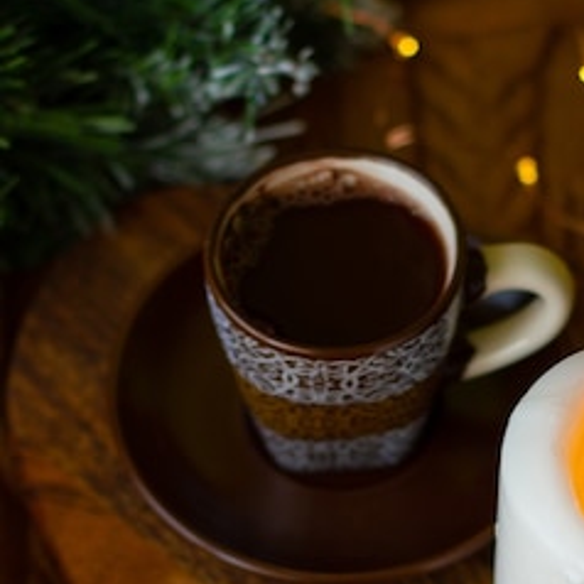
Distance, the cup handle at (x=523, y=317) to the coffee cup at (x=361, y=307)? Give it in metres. Estimated: 0.042 m.
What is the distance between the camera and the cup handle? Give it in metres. I'd say 0.687 m.
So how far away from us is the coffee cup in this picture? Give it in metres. The depth is 0.673 m.
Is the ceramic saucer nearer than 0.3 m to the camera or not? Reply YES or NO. NO
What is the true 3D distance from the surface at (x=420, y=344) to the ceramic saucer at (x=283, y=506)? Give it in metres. Best guess: 0.073 m.
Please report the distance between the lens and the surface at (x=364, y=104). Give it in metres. About 0.792 m from the camera.
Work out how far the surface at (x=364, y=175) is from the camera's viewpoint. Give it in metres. Close to 0.681 m.
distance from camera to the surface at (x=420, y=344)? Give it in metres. The surface at (x=420, y=344) sits about 0.650 m away.
